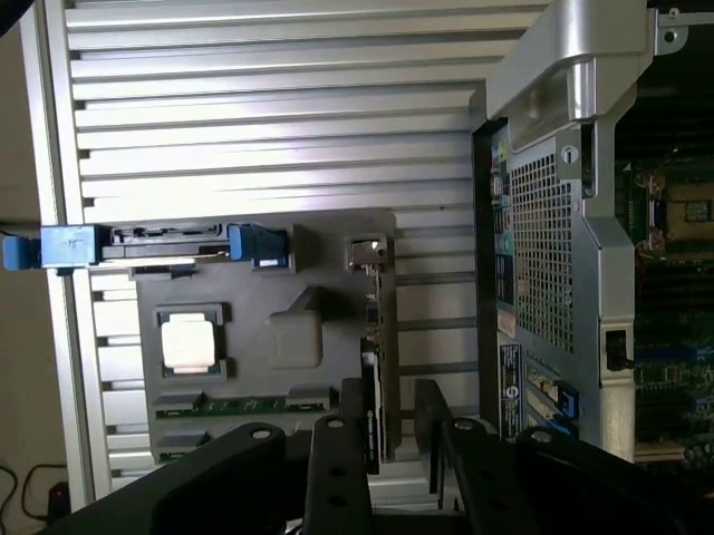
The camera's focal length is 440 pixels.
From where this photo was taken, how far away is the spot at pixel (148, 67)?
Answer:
36.6 cm.
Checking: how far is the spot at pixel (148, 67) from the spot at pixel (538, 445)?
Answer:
40.4 cm.
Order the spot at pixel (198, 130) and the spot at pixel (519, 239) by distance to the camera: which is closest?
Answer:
The spot at pixel (519, 239).
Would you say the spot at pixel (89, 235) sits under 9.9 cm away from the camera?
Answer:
No.
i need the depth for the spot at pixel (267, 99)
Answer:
36.8 cm.
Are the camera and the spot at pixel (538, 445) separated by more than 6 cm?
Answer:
Yes.
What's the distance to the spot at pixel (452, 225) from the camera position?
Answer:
37.5 cm.
